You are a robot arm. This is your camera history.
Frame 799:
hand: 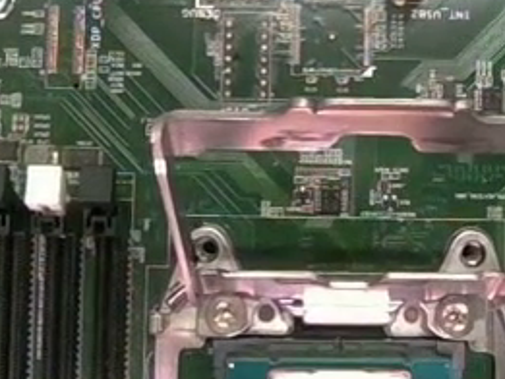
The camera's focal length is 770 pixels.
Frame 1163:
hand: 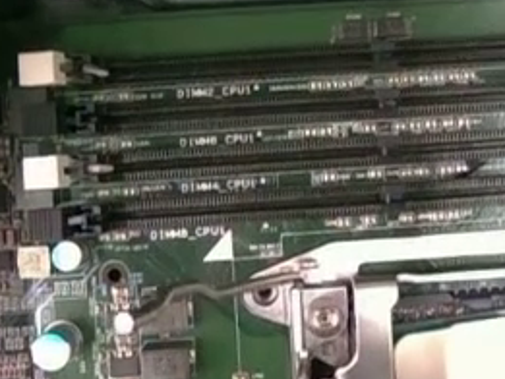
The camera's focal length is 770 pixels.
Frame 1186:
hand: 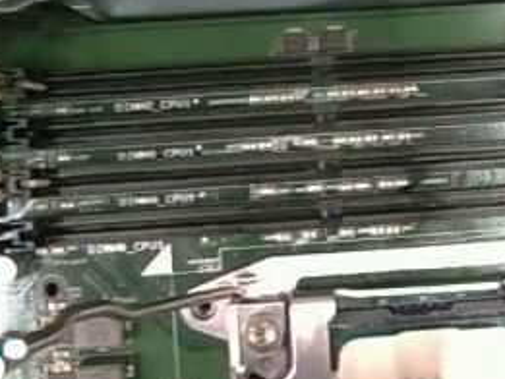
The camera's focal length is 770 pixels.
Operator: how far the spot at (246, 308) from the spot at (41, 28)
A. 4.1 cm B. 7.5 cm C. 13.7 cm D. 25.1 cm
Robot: B
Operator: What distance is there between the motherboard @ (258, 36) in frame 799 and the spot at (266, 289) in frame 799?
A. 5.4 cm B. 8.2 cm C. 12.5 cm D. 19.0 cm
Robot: A
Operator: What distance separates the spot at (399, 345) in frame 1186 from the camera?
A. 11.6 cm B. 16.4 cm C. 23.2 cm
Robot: B
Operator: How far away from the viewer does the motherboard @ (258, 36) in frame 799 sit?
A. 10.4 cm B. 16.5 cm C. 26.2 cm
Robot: B
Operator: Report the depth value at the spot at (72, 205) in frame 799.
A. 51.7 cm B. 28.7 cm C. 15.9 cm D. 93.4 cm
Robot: C
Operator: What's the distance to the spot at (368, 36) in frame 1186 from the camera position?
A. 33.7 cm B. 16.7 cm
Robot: B
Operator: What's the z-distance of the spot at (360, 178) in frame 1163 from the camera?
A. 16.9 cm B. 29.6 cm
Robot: A
